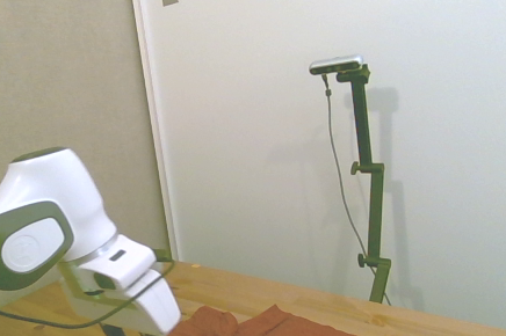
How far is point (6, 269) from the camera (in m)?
0.48
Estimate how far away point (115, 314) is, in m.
0.61
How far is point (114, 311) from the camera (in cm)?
61.2
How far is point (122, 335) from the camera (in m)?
0.67
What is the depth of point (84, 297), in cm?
64.5
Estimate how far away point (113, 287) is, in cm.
56.2
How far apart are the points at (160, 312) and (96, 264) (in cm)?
9.7
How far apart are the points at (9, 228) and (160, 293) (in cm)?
19.4
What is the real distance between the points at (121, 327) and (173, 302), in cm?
13.9
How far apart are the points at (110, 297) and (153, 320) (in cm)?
7.7
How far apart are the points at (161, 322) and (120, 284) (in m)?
0.07
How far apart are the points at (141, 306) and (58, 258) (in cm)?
11.9
